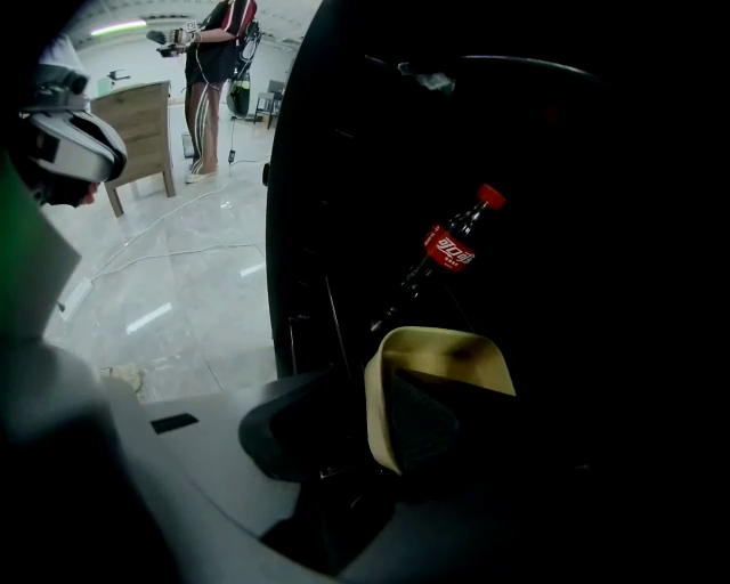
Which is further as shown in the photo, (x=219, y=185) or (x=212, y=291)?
(x=219, y=185)

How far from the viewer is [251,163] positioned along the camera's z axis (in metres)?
1.288

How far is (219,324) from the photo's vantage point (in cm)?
49.5

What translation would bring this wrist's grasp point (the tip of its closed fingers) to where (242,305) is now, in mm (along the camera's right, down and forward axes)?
(-461, 9, 464)

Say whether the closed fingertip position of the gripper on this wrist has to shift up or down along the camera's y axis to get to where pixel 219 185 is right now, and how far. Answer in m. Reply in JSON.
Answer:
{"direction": "up", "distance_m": 0.822}

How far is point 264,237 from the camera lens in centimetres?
81.1

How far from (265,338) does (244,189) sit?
3.750 ft

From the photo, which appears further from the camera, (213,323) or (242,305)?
(242,305)

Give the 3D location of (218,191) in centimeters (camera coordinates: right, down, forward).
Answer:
(-104.2, -69.0, 89.9)

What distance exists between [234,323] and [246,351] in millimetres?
118

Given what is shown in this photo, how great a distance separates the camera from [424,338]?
0.129 metres

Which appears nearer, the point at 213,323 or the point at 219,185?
the point at 213,323

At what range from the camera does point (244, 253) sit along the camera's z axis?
70.7cm

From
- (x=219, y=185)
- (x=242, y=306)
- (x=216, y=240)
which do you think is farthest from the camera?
(x=219, y=185)

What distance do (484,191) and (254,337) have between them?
680 mm

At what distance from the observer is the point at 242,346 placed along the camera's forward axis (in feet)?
1.609

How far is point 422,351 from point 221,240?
0.994 metres

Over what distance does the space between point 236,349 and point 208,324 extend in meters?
0.149

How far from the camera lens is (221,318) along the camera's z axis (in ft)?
1.671

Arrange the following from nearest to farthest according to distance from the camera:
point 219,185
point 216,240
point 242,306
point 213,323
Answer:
point 213,323, point 242,306, point 216,240, point 219,185

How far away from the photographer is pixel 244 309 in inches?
22.23

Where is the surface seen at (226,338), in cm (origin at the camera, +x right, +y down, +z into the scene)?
(-47.4, 16.8, 48.1)

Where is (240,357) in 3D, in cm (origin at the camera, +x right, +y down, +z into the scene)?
(-40.9, 22.3, 46.6)

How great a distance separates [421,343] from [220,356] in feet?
2.053

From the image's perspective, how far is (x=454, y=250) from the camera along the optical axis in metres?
0.151

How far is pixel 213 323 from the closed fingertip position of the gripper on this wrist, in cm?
65.8
